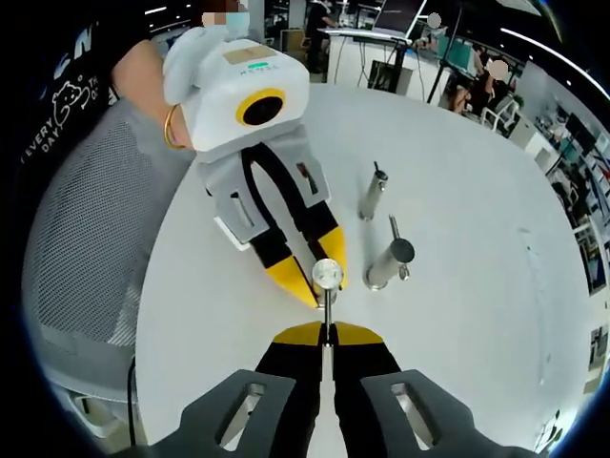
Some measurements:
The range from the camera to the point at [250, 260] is 19 centimeters.
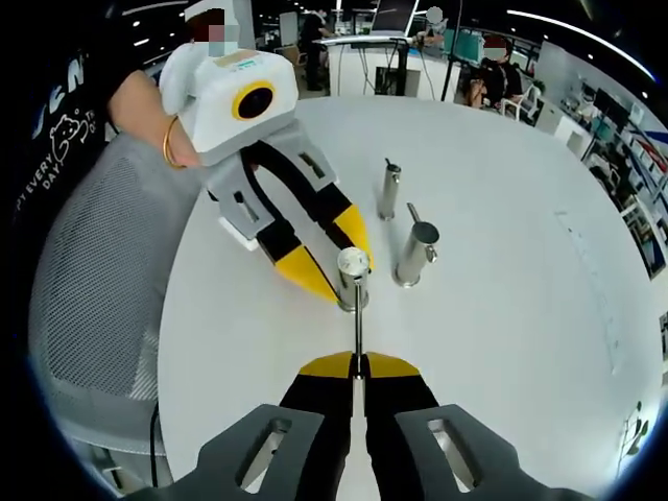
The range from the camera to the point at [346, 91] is 158 centimeters.
